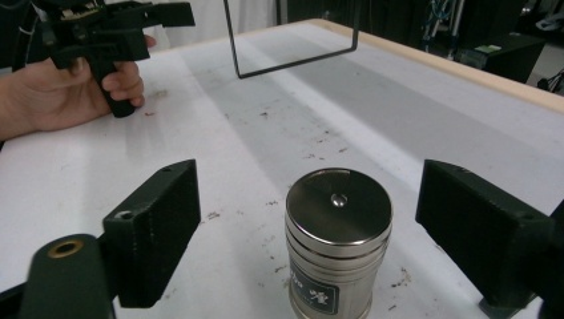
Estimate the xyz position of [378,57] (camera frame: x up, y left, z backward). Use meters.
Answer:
(0.153, -0.146, -0.437)

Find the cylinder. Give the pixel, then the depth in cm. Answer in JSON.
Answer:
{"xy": [339, 245], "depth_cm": 9.5}

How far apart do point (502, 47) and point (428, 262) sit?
5.274 feet

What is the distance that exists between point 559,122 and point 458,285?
0.753 feet

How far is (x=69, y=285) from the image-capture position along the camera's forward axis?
4.8 cm

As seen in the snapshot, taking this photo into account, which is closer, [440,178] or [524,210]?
[524,210]

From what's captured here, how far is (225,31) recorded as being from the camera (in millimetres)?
1743

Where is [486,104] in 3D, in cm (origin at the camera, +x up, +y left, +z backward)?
(5.9, -22.2, -31.2)

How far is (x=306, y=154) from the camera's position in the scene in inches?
10.26

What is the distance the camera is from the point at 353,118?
30.5cm

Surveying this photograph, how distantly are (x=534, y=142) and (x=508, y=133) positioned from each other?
0.80 inches

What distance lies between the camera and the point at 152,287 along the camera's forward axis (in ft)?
0.224

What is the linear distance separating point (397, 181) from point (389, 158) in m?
0.028

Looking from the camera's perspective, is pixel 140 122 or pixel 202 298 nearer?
pixel 202 298

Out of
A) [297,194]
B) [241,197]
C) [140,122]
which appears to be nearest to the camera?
[297,194]

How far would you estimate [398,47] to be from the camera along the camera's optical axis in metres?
0.517

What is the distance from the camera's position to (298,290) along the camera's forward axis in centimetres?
13.0

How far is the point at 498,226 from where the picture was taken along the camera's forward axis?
70mm
